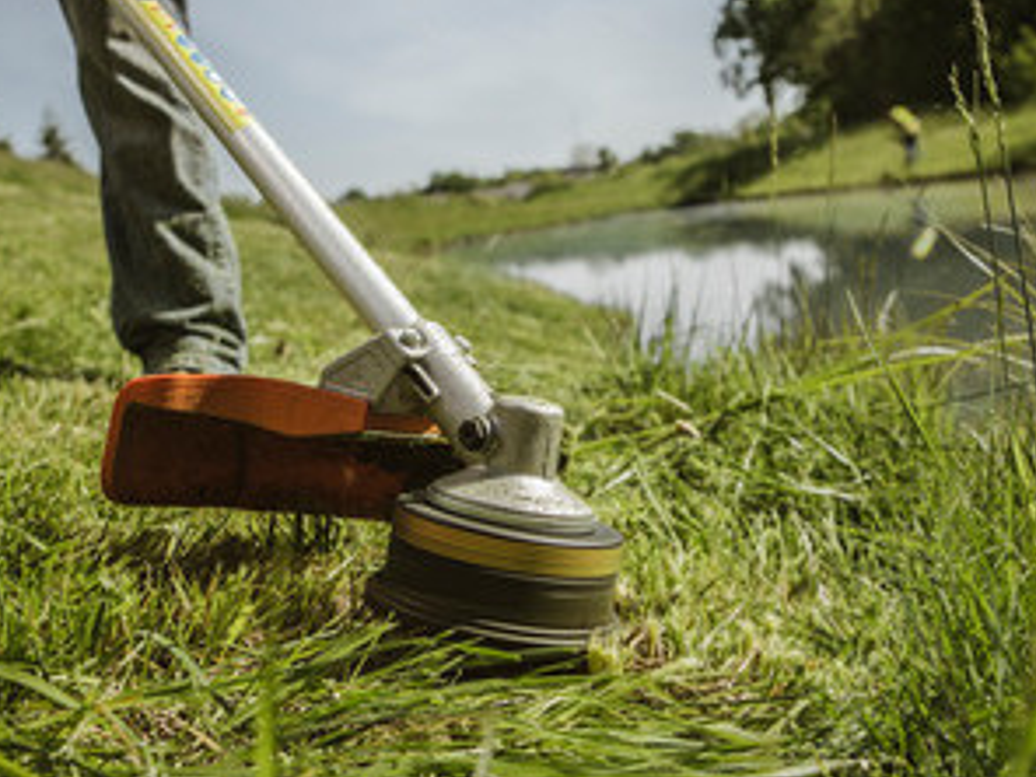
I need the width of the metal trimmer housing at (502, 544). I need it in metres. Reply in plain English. In reality, the metal trimmer housing at (502, 544) is 0.139 metres wide.
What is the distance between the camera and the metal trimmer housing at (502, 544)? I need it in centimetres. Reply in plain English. From where the picture was taken, the metal trimmer housing at (502, 544) is about 76.1 centimetres away.
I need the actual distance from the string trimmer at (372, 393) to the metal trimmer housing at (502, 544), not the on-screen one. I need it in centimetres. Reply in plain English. The direct distance between the string trimmer at (372, 393) and the metal trimmer housing at (502, 544) works out to 16.2 centimetres.
